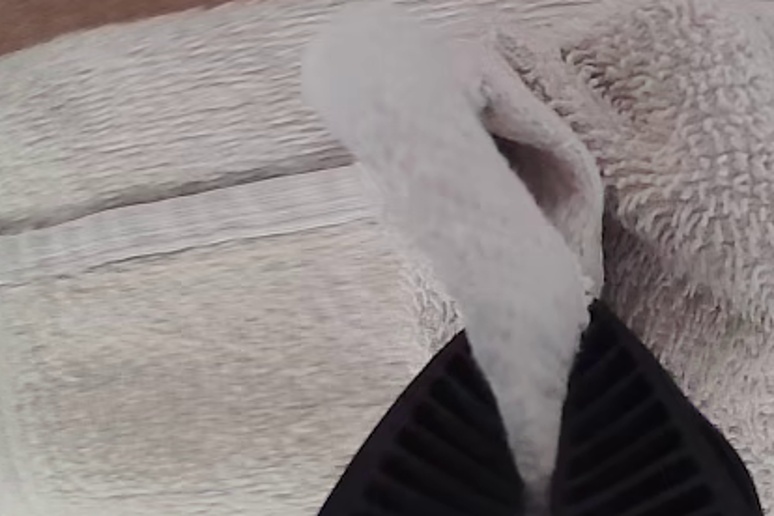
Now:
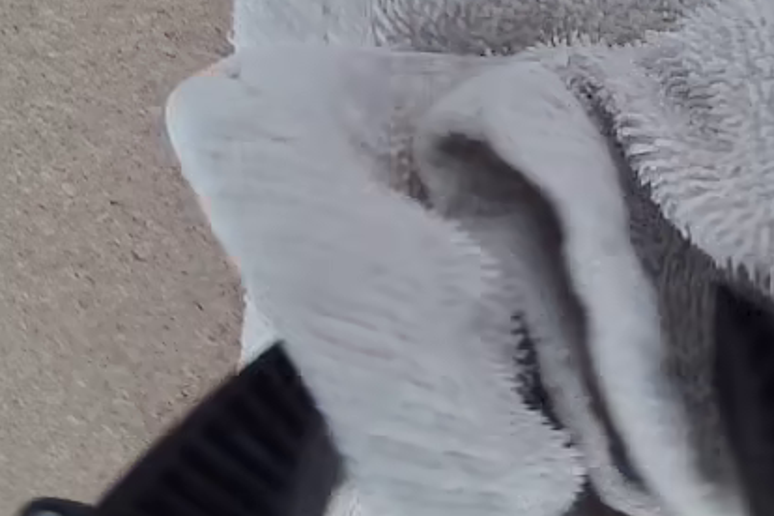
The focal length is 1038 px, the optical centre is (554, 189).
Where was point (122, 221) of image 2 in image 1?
out of view
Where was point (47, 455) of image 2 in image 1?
out of view
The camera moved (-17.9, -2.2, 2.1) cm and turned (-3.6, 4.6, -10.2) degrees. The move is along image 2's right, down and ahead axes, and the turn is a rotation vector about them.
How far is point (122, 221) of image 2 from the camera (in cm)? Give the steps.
In image 1: out of view, so can't triangulate
Estimated depth ≈ 17.2 cm
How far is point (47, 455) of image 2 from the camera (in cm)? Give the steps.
In image 1: out of view, so can't triangulate
Estimated depth ≈ 18.0 cm
